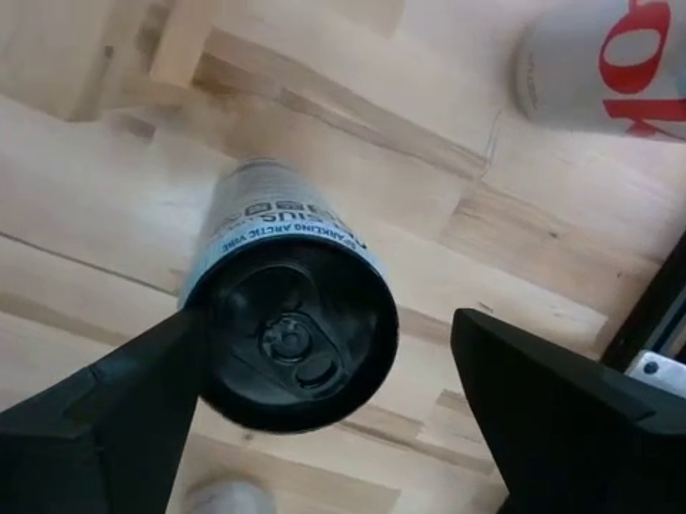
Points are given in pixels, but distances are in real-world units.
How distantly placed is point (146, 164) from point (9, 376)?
0.510 ft

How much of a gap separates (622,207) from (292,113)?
21.2cm

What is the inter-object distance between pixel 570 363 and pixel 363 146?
0.197 m

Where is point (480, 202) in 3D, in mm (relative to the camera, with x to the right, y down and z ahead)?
(80, -33, 284)

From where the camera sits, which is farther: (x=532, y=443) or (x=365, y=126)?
(x=365, y=126)

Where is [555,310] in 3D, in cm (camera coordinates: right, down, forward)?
(13.8, 3.5, 31.9)

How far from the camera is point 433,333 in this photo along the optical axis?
307 mm

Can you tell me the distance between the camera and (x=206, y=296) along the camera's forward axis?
108mm

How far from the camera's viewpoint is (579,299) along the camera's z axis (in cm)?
32.0

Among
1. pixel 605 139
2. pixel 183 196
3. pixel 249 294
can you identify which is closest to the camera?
pixel 249 294

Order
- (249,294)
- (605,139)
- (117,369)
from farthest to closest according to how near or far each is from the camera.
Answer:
1. (605,139)
2. (249,294)
3. (117,369)

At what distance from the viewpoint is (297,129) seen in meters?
0.249

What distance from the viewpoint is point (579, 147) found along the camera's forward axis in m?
0.285

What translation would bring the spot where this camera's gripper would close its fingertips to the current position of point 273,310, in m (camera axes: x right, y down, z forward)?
(-0.016, -0.004, 0.004)

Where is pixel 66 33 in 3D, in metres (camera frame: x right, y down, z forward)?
(-0.134, -0.109, 0.211)

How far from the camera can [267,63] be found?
23.5cm

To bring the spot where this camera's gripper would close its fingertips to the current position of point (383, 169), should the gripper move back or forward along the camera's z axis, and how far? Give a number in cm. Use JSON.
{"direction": "forward", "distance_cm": 15.6}

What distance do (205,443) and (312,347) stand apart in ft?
0.738

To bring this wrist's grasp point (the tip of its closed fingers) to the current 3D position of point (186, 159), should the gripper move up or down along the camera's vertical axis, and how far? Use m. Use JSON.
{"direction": "up", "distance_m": 0.070}

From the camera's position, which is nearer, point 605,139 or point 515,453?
point 515,453

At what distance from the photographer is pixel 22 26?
0.206 meters

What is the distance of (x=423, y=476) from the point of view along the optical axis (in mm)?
345

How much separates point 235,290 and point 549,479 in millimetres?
72

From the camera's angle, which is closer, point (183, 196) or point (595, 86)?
point (595, 86)

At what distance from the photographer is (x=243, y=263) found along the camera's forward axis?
10.7 centimetres

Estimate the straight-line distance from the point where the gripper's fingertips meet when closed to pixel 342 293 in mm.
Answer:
10

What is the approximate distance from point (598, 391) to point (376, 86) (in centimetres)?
21.2
